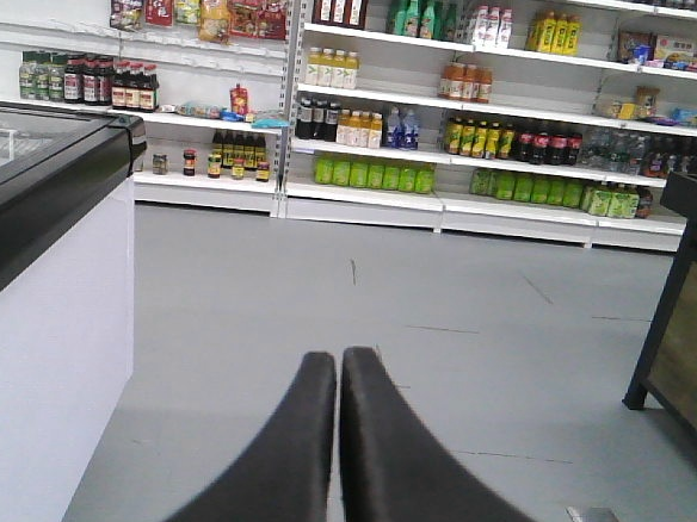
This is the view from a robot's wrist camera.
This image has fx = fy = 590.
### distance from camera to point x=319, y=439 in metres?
About 0.08 m

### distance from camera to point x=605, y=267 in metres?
About 3.10 m

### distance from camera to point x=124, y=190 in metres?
About 0.96 m

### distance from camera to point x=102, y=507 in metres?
About 1.25 m

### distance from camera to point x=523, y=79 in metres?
About 3.39 m

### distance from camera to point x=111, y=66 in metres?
About 2.93 m

